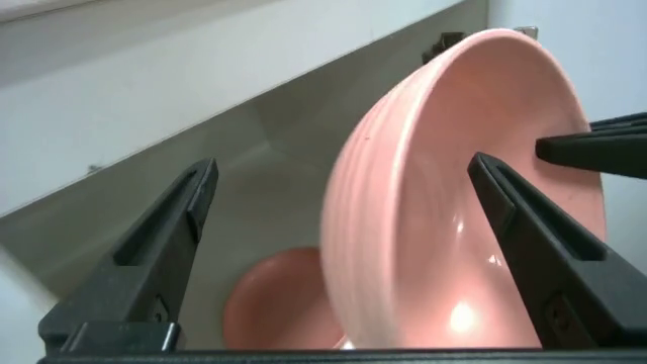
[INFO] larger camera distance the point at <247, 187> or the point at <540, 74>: the point at <247, 187>
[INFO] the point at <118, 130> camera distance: 13.6 centimetres
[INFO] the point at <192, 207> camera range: 10.2 centimetres
